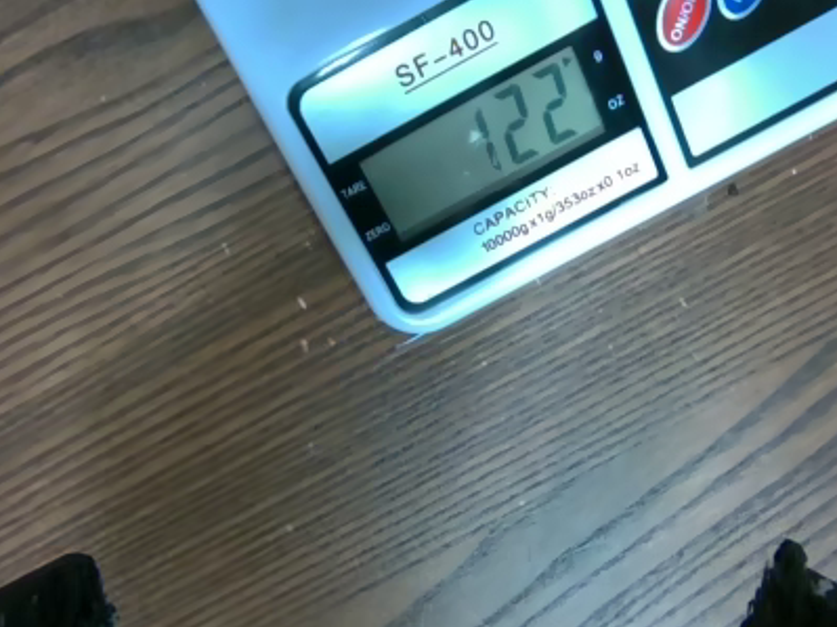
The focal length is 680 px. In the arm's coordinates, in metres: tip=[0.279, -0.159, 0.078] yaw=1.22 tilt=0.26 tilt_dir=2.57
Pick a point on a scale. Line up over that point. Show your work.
Scale: pixel (504, 112)
Going straight down, the gripper lands at: (420, 415)
Gap right in the image ≈ 0.017 m
Gap up in the image ≈ 0.075 m
Image right, in the arm's axes = (cos(yaw), sin(yaw)) = (cos(1.22), sin(1.22)) = (0.344, 0.939)
Image up, in the arm's axes = (-sin(yaw), cos(yaw)) = (-0.939, 0.344)
Move = gap right × image right + gap up × image up = 0.017 × (0.344, 0.939) + 0.075 × (-0.939, 0.344) = (-0.065, 0.042) m
Target = tip + move = (0.279, -0.159) + (-0.065, 0.042) = (0.214, -0.117) m
Length of the move = √((-0.065)² + 0.042²) = 0.077 m
Already lined up (within 0.02 m)? 0.077 ≥ 0.02, so no
